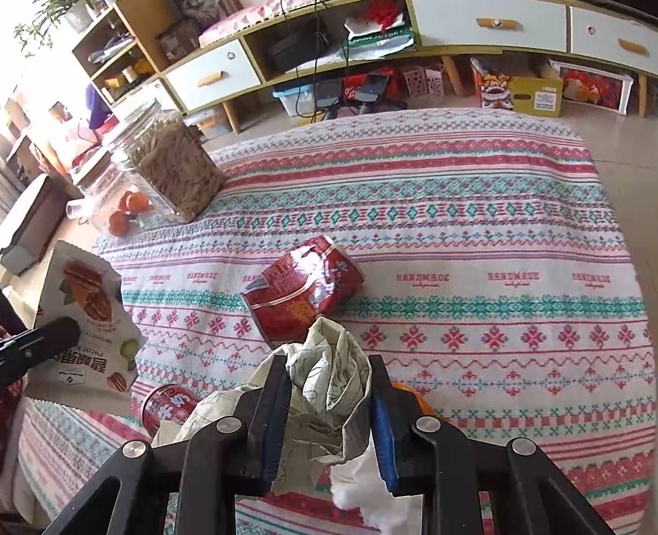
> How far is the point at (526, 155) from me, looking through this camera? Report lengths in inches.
10.4 inches
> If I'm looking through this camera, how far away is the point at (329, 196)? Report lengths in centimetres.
31.4 centimetres
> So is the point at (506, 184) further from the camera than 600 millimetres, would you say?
no
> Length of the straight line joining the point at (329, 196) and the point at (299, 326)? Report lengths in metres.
0.153 metres
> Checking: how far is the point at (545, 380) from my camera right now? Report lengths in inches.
6.3 inches
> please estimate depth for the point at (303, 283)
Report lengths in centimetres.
22.7 centimetres
